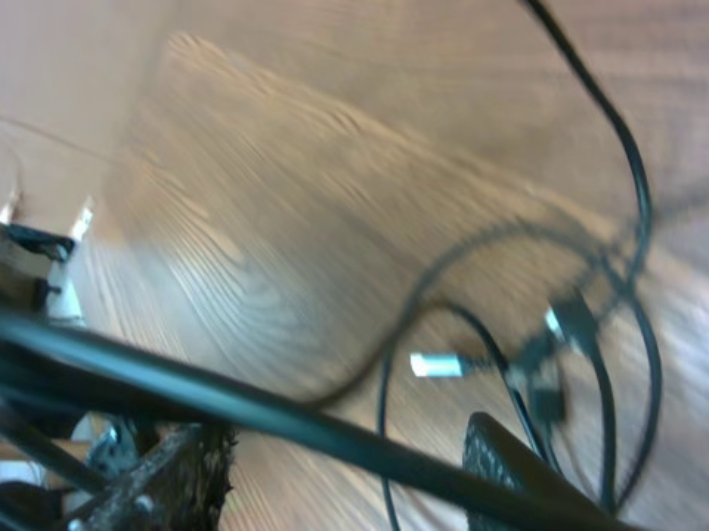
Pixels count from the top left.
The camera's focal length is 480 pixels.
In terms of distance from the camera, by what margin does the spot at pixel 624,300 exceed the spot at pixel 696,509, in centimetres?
3.4

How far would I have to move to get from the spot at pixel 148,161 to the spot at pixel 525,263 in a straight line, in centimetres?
56.8

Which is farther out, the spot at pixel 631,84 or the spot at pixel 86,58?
spot at pixel 86,58

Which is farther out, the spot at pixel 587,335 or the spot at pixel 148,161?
spot at pixel 148,161

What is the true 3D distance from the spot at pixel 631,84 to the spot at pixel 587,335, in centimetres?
12.9

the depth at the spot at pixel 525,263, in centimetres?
25.7

